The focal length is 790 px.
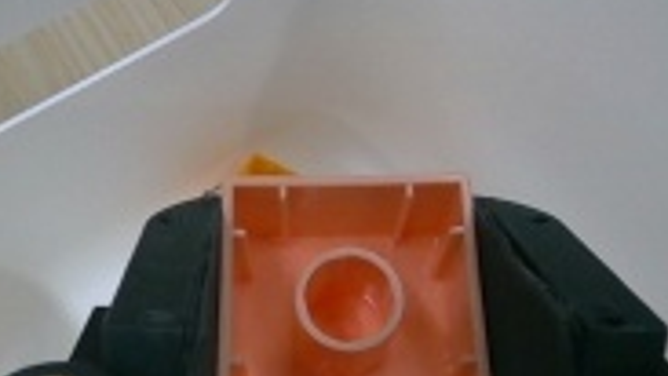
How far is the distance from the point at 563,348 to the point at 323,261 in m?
0.032

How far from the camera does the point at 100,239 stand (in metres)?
0.243

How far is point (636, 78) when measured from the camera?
0.549ft

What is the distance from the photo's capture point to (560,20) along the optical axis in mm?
175

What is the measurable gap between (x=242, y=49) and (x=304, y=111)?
0.144 feet

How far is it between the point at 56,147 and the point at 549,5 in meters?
0.123

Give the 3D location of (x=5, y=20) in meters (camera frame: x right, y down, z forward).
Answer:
(-0.067, -0.034, 0.158)

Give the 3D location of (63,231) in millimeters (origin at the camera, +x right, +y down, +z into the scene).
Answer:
(-80, 13, 229)

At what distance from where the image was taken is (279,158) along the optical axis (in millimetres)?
267

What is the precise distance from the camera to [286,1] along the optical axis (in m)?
0.211

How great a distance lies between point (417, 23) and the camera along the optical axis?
0.693ft

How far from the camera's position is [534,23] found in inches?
7.18

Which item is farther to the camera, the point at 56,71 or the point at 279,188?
the point at 56,71

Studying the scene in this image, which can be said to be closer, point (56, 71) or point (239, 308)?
point (239, 308)

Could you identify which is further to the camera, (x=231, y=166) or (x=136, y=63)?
(x=231, y=166)

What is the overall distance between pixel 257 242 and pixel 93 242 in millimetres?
148

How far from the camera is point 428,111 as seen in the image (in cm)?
23.2

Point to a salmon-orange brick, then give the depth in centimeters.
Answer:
(352, 308), 10.6 centimeters
